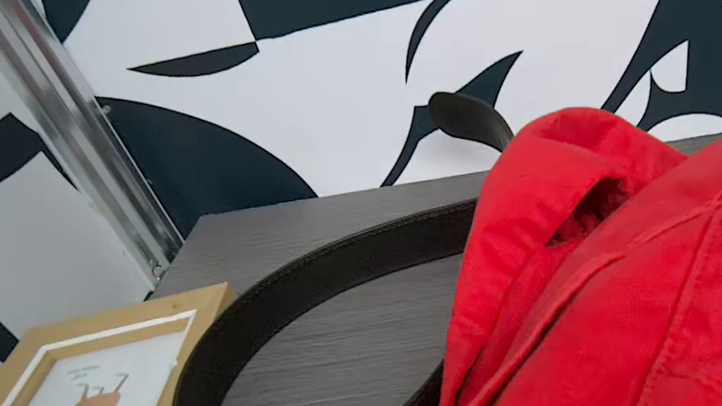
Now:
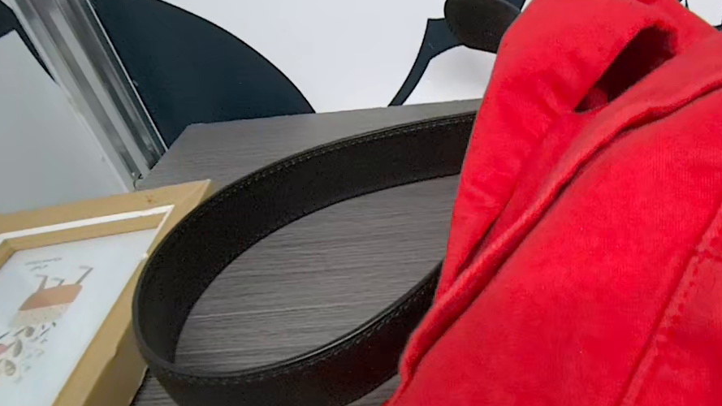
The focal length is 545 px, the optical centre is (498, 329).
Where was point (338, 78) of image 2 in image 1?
[334, 161]
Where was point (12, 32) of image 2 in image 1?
[39, 153]
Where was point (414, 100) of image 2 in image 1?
[405, 179]
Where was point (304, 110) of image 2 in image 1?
[307, 194]
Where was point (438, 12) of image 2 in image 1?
[423, 102]
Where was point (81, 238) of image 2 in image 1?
[115, 344]
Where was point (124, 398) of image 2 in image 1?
out of view
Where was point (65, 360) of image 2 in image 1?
out of view
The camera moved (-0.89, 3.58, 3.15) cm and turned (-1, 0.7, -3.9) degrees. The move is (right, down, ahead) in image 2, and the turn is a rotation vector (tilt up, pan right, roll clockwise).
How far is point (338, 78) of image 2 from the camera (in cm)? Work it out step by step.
Match in image 1: (334, 161)
Lens distortion: small, but non-square pixels can throw off triangulation
Estimated depth ≈ 43.2 cm
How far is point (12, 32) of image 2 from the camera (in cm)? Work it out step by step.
Match in image 1: (39, 153)
Lens distortion: small, but non-square pixels can throw off triangulation
Estimated depth ≈ 36.8 cm
